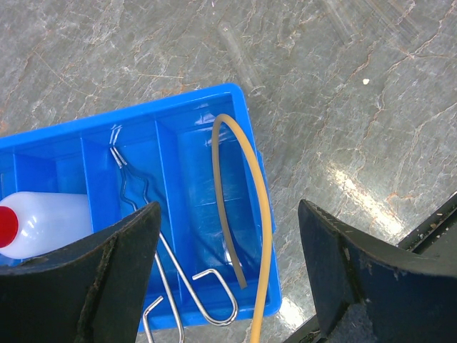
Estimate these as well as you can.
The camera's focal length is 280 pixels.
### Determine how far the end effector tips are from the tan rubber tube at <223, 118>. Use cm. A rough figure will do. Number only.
12

